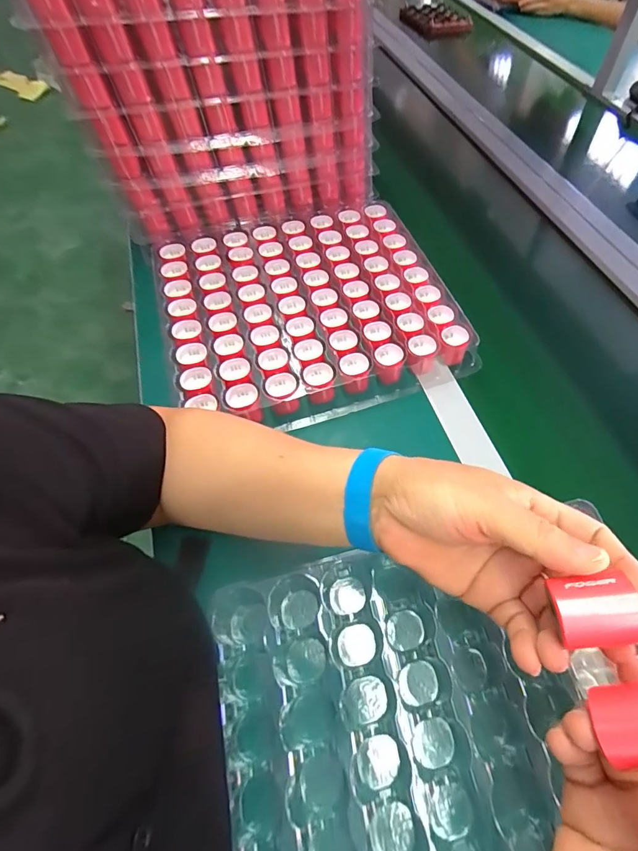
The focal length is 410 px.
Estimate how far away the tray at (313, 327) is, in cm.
51.6
